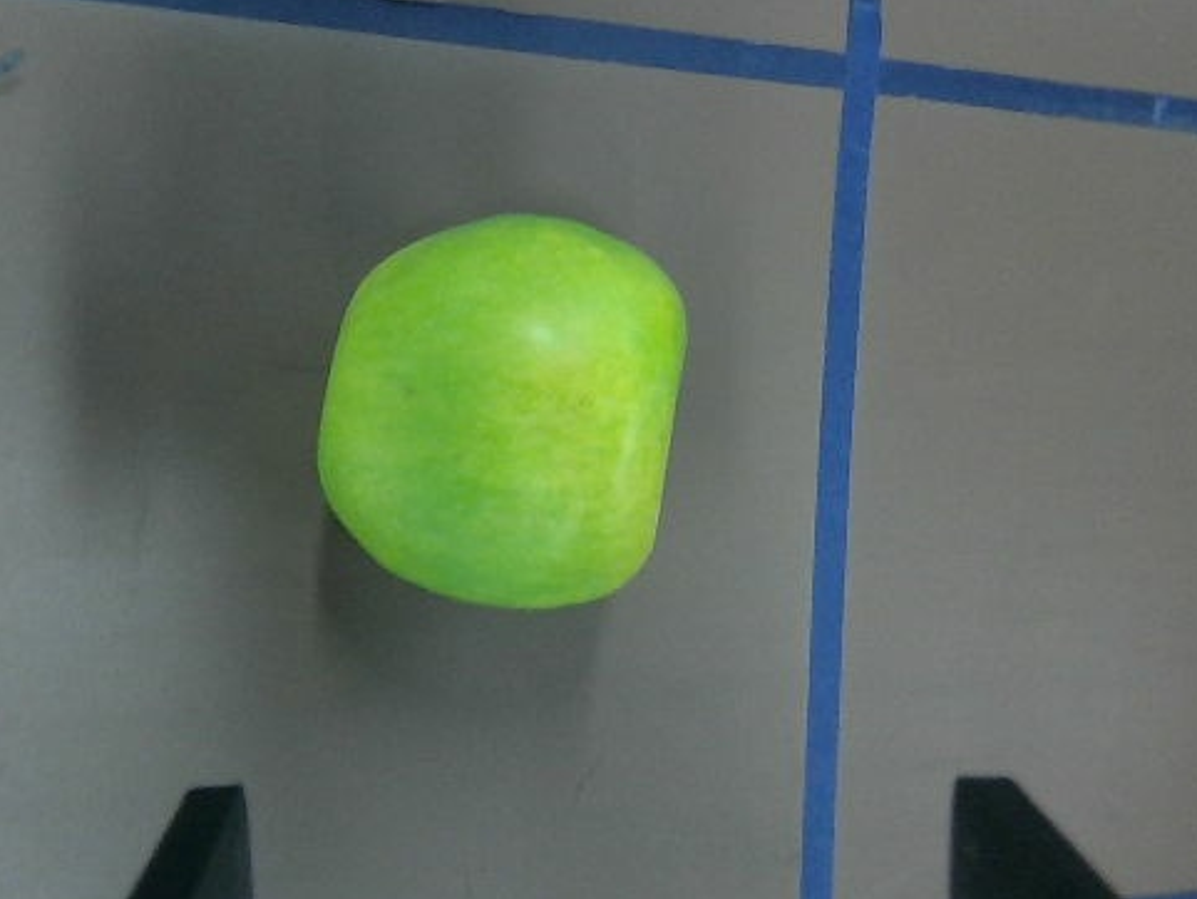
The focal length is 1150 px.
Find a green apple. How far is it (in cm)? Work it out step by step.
Location: (510, 351)
Opposite edges: (469, 599), (529, 216)
Size in pixels = sqrt((529 - 469)**2 + (599 - 216)**2) = 388 px
Physical size ~ 7.7 cm
Distance = focal length * physical size / size in pixels = 1150 * 7.7 / 388 = 22.8 cm
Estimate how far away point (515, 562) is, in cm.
21.9
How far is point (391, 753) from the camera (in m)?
0.283
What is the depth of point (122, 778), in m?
0.267
